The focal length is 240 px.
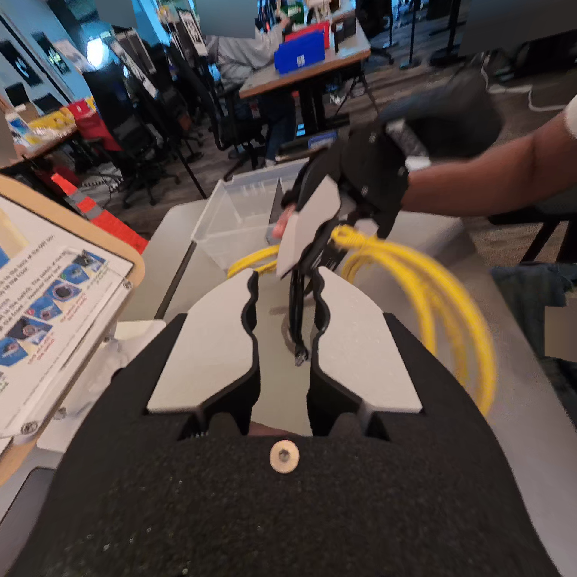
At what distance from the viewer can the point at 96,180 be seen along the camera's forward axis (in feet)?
12.04

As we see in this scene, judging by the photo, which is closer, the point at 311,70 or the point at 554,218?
the point at 554,218

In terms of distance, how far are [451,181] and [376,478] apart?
1.305 feet

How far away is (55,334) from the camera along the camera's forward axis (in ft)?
0.99

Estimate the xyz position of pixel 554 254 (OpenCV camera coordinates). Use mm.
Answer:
(1144, -145, 1039)

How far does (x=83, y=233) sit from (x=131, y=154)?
246.8 cm

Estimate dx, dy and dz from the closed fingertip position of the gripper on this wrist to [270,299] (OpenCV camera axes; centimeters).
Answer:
(-3.2, 3.0, 30.3)

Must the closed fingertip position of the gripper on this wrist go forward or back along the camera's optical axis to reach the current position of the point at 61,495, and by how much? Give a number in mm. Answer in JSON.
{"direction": "back", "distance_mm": 96}

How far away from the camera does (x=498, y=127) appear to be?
0.463 feet

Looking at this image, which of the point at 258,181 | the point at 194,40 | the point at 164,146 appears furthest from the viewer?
the point at 164,146

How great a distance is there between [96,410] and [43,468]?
0.50 meters

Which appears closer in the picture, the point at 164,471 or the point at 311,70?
the point at 164,471

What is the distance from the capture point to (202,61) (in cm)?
214.2

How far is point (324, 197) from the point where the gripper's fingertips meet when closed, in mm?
96

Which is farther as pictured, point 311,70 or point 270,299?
point 311,70

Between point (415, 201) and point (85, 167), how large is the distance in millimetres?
5383

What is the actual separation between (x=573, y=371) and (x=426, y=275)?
0.37 m

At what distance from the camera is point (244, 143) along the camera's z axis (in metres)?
2.04

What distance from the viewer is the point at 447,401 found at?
6.3 centimetres

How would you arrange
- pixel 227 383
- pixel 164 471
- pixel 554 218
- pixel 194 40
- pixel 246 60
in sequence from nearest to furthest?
1. pixel 164 471
2. pixel 227 383
3. pixel 554 218
4. pixel 246 60
5. pixel 194 40

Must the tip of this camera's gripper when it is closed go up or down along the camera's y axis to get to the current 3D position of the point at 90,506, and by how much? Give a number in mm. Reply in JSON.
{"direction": "down", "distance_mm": 50}

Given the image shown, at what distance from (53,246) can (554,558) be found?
62.2 cm

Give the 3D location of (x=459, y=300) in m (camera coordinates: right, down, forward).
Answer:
(0.081, 0.005, 0.114)

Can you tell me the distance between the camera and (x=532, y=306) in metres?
0.38

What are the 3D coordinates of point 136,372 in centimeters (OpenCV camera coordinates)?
(-4.4, 2.4, 7.1)

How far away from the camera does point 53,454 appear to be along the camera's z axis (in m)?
0.37

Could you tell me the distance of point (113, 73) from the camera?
6.704 ft
